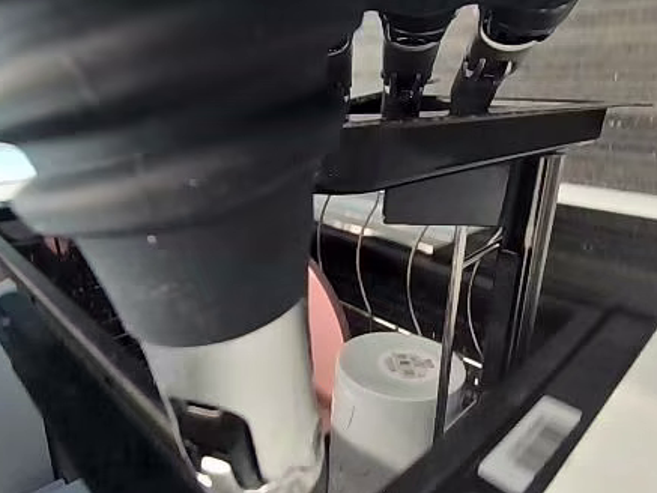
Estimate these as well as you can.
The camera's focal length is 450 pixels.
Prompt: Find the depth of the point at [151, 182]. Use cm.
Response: Approx. 4.8 cm.

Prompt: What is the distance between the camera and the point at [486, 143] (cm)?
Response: Approx. 11.5 cm.

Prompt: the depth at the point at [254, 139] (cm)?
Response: Approx. 5.1 cm.

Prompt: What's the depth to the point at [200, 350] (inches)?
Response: Approx. 2.5 in.

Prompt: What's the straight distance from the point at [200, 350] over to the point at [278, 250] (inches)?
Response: Approx. 0.7 in.

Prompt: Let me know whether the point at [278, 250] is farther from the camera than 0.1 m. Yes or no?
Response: No.

